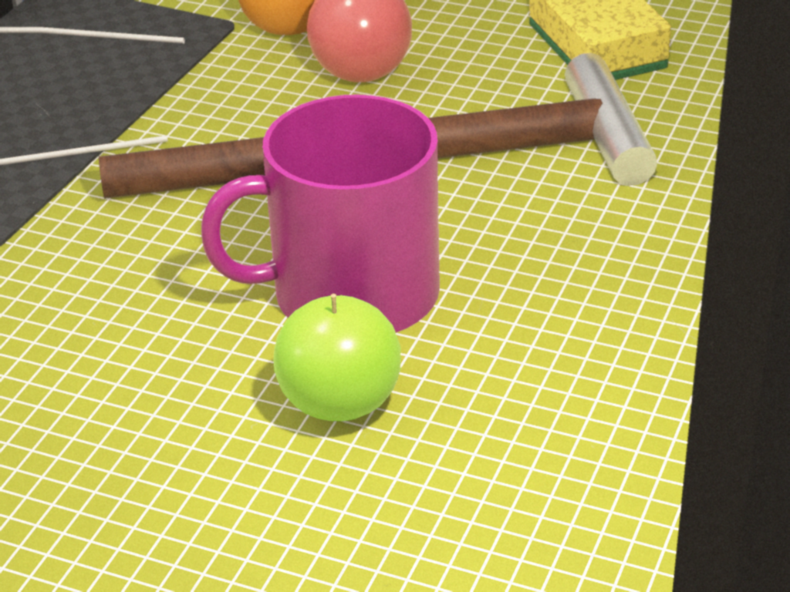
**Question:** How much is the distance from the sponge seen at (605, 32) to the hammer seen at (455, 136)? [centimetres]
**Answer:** 13.7cm

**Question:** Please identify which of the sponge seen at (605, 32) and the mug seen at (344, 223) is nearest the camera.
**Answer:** the mug

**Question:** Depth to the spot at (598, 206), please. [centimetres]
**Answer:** 99.4cm

